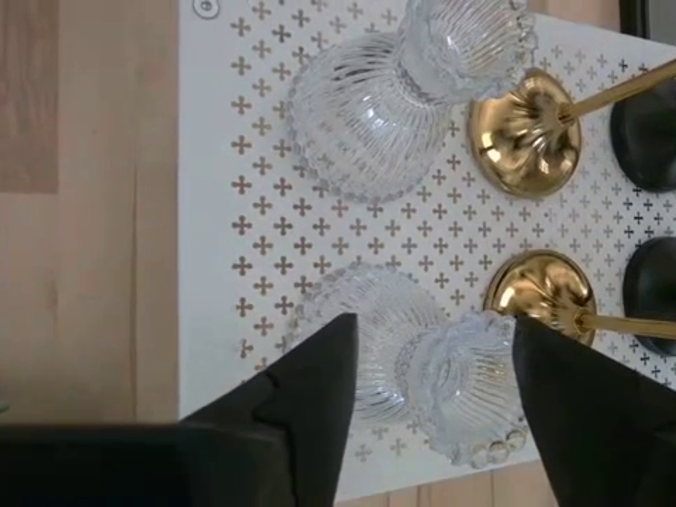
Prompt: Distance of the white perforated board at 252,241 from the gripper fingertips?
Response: 10 cm

